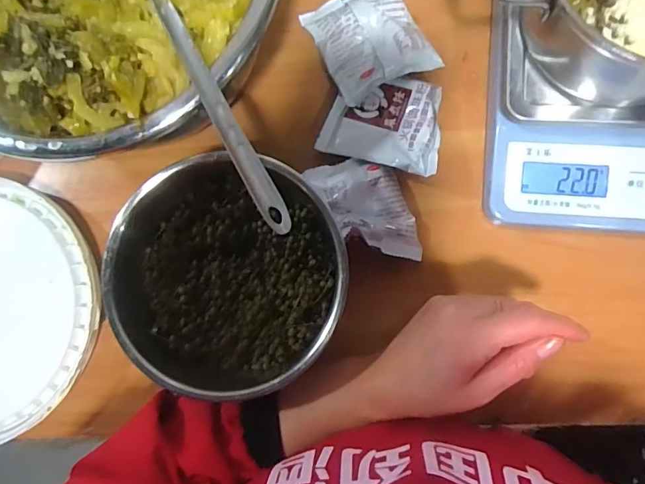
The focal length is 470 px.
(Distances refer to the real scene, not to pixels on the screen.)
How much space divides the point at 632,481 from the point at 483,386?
0.920 ft

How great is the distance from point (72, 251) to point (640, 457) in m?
0.535

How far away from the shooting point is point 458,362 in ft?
0.889

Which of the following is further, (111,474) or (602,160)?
(602,160)

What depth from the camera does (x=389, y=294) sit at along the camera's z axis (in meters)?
0.369

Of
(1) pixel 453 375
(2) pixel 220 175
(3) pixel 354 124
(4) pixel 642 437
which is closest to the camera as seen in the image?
(1) pixel 453 375

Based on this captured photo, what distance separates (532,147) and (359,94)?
136 millimetres

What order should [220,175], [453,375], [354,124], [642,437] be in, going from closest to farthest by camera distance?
[453,375]
[220,175]
[354,124]
[642,437]

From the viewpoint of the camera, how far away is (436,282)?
36.7cm

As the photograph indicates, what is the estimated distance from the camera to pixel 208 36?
28.7 cm

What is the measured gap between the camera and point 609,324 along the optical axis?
1.169 feet

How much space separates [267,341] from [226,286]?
0.161 ft

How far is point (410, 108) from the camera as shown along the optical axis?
0.361m

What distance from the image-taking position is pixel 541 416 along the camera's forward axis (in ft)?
1.163

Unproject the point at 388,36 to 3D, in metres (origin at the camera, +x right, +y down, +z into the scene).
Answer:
(0.051, -0.159, 0.363)

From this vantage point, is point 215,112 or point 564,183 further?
point 564,183

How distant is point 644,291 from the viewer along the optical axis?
35.6cm

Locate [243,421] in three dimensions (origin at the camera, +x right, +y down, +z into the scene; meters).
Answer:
(-0.053, 0.121, 0.315)

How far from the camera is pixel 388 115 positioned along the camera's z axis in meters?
0.366

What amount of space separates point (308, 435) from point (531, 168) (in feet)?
0.810

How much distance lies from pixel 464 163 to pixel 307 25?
17.0 cm

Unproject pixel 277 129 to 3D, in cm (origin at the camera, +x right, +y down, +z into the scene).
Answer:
(-3.7, -9.3, 38.7)

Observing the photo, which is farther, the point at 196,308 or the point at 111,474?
the point at 196,308
